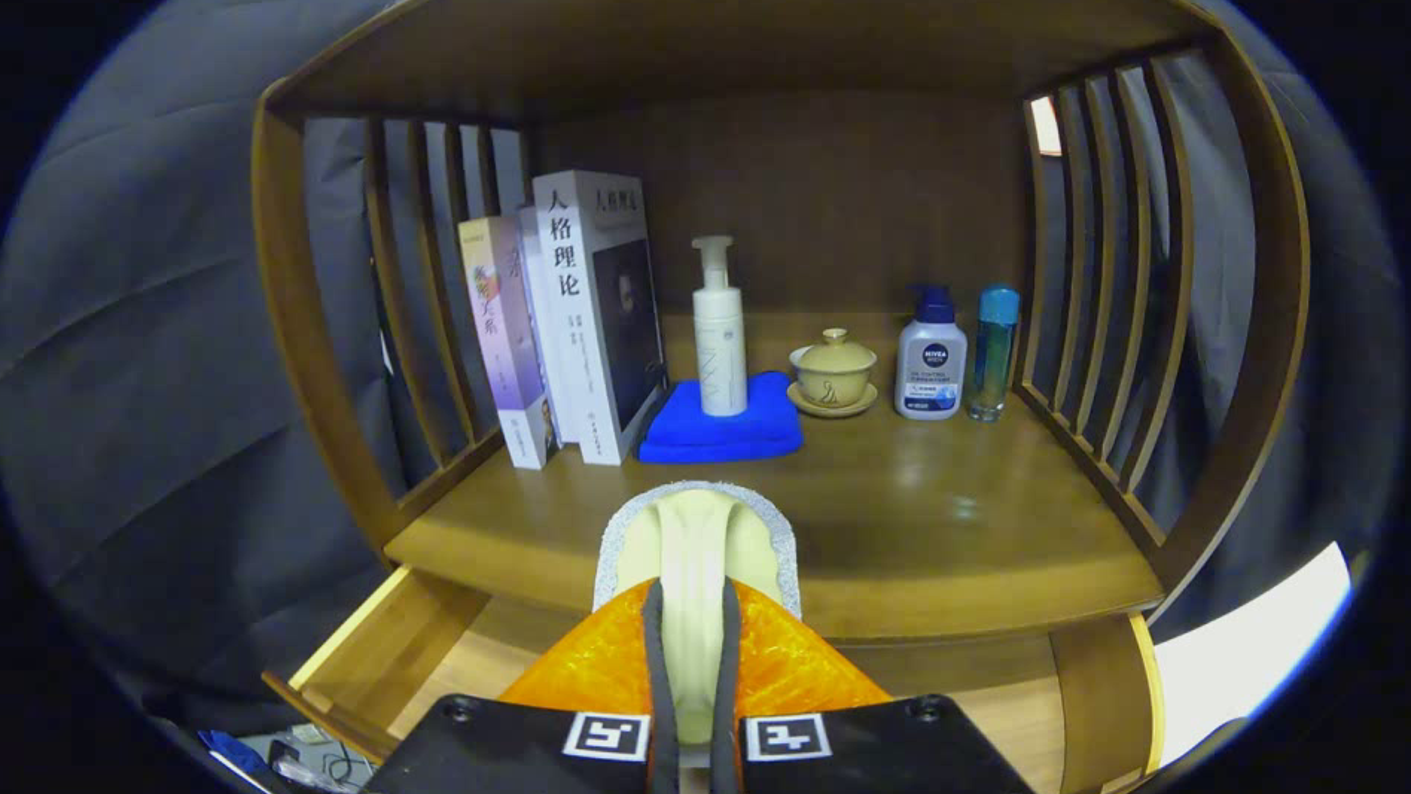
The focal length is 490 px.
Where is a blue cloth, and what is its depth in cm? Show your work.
Position in the image: (686, 437)
Endpoints: (649, 428), (797, 411)
Apparent size = √((797 − 649)² + (428 − 411)²) = 149 px
Physical size ≈ 12.9 cm
Distance from the camera = focal length × physical size / apparent size = 490 × 12.9 / 149 = 42.4 cm
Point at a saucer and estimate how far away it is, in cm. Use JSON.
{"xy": [819, 411], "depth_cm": 43.9}
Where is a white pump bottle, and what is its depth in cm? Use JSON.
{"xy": [713, 300], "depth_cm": 41.1}
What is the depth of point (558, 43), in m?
0.230
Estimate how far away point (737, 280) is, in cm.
50.1
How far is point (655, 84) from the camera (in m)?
0.356
